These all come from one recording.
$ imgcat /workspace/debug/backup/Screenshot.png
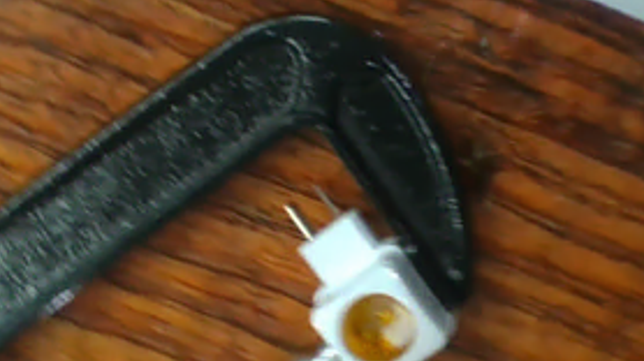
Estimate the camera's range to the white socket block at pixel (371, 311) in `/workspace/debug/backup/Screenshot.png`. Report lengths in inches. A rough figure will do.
Its depth is about 16 in.
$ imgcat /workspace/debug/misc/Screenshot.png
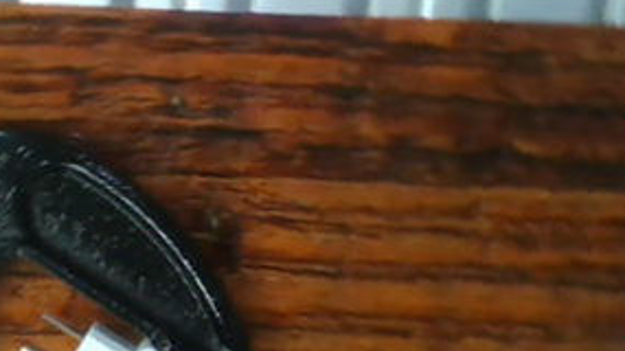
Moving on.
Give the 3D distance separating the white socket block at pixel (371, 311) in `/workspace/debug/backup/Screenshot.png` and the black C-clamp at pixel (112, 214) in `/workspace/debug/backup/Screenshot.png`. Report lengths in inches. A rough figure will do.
I get 5 in.
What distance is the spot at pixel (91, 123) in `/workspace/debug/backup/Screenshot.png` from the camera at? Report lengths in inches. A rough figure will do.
17 in.
